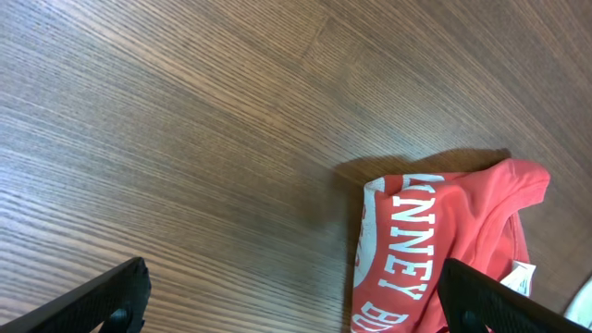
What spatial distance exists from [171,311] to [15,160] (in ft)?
0.56

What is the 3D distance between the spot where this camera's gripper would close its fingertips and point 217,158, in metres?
0.16

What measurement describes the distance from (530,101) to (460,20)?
128 mm

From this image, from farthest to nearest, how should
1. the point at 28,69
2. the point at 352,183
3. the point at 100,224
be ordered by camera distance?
the point at 352,183 > the point at 100,224 > the point at 28,69

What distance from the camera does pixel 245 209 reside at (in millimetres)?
257

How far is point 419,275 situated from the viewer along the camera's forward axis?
267 mm

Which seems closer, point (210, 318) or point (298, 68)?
point (298, 68)

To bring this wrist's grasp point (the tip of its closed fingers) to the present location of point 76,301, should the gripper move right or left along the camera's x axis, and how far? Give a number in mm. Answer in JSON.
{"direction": "left", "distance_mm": 48}

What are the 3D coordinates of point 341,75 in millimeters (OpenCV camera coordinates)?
(37, -74, 243)

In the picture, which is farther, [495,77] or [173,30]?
[495,77]

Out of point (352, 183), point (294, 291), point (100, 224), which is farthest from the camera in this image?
point (294, 291)

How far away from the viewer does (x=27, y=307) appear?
0.23 meters

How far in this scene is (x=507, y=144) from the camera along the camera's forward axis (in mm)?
319

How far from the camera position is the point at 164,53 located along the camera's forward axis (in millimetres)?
203

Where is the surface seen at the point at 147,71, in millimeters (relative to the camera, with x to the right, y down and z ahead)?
(-102, -65, 203)

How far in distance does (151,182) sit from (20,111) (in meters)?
0.09

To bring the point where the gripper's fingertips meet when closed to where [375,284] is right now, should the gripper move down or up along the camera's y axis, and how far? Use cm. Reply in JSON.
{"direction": "down", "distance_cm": 7.6}

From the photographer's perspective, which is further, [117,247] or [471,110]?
[471,110]

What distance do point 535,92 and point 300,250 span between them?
0.29 m

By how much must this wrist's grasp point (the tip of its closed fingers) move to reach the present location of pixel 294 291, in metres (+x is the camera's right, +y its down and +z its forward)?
(-0.001, 0.092, 0.207)

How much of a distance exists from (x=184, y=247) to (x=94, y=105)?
12.8 centimetres

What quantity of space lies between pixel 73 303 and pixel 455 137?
31.6 centimetres

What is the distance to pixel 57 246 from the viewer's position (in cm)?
22.4

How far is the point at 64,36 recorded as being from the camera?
7.26 inches

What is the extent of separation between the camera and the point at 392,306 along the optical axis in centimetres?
28.1

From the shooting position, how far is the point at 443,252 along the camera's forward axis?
10.66 inches

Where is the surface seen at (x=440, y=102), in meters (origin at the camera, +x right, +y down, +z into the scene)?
(0.134, -0.061, 0.278)
